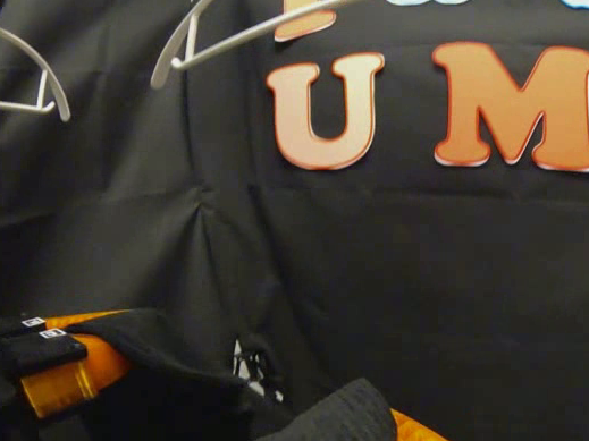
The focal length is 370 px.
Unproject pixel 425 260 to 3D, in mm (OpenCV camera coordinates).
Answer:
(276, 95, 728)

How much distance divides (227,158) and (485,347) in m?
0.858

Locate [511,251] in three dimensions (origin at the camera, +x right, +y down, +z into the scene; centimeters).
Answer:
(42.9, 6.6, 62.6)

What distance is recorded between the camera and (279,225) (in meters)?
0.929

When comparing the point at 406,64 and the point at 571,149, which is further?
the point at 406,64

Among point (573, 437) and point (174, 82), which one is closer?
point (573, 437)

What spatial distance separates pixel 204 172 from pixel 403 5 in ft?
2.411

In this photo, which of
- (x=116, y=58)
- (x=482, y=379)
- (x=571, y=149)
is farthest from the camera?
(x=116, y=58)

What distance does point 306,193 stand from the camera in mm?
875

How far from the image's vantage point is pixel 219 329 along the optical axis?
1.005 meters

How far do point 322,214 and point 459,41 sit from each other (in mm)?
559

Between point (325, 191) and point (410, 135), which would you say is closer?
point (410, 135)

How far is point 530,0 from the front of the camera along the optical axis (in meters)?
0.549

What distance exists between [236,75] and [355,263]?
0.689 metres

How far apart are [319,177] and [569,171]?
55.5cm

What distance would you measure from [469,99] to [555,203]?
0.299 meters

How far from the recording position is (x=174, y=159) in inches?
38.75

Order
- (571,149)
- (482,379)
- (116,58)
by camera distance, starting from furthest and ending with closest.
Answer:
(116,58)
(482,379)
(571,149)

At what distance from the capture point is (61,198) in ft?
2.521

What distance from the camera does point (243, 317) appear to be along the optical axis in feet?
3.409

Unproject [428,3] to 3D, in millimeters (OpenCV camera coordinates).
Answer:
(281, -596, 675)

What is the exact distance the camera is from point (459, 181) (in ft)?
2.199

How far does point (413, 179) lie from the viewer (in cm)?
72.3
